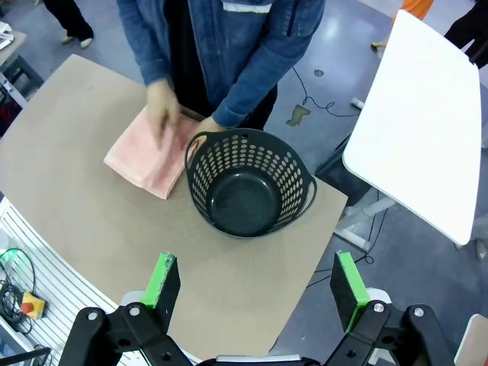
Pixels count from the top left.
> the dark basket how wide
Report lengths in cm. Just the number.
27.2
